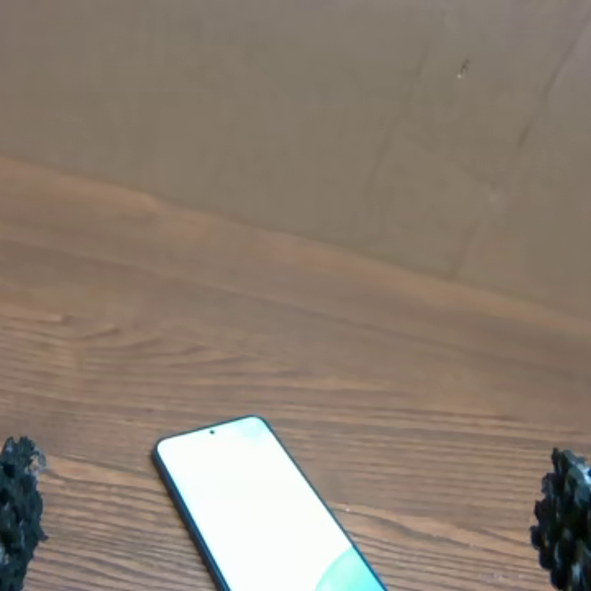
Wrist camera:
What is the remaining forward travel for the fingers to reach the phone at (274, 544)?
11.8 centimeters

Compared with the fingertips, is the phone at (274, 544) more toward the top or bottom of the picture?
Bottom

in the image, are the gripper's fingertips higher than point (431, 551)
Yes

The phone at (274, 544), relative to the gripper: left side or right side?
Left

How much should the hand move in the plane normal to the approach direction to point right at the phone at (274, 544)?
Left: 1.1 centimeters, down: 16.2 centimeters

